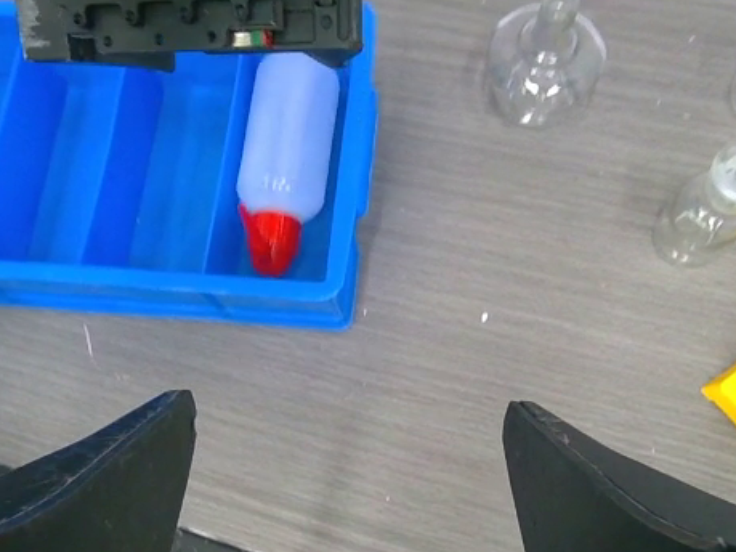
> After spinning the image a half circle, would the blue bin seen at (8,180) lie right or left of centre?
Right.
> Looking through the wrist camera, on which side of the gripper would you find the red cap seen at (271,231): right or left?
Left.
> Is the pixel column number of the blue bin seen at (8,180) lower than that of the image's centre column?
Yes.
